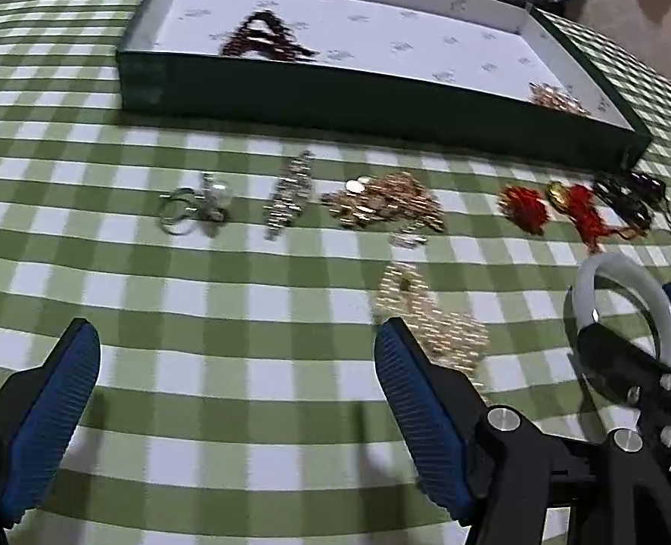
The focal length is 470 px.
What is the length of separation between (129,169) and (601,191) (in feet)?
0.86

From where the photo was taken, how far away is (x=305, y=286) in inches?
6.63

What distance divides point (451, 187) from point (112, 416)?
0.586ft

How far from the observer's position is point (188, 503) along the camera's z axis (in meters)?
0.12

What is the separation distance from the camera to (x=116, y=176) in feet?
0.59

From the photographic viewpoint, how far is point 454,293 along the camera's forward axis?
0.597 feet

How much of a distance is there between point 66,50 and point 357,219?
0.695 ft

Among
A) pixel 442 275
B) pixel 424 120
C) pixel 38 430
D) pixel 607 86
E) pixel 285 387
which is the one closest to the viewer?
pixel 38 430

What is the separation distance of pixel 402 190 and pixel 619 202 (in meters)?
0.15

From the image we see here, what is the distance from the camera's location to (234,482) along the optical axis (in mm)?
122

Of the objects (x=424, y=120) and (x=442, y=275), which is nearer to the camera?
(x=442, y=275)

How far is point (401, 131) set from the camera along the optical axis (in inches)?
9.15

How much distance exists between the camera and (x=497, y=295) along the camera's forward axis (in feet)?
0.61

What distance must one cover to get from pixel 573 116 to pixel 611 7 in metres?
1.70

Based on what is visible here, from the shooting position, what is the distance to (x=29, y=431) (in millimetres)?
67

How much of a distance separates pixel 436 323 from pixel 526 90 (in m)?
0.23

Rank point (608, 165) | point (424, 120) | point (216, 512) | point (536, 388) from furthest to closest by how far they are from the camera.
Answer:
point (608, 165)
point (424, 120)
point (536, 388)
point (216, 512)

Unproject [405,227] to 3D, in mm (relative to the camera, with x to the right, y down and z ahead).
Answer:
(30, -19, 198)

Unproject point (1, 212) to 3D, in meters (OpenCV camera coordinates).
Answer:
(-0.133, -0.021, 0.152)

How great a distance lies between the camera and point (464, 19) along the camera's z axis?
37.8cm

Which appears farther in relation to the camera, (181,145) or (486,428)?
(181,145)

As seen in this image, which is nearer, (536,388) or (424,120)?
(536,388)

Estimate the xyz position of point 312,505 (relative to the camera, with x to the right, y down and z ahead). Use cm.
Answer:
(-0.4, 6.8, 12.3)
